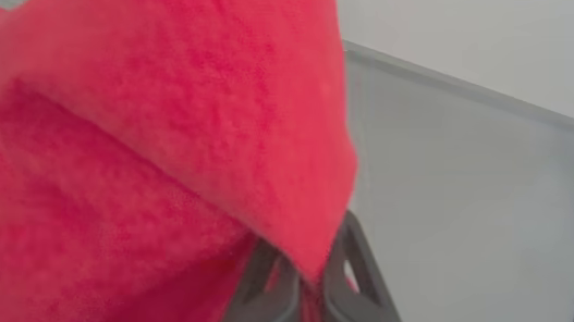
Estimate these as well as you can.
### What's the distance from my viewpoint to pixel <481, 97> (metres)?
It's about 1.014m away.

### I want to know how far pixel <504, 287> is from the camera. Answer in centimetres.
It's 84.8cm away.

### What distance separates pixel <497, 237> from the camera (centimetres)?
Somewhere near 88.5cm.

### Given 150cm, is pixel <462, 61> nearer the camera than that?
yep

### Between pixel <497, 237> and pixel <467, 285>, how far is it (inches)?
Roughly 4.6in in a straight line.

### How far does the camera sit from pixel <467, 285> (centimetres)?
81.9cm.

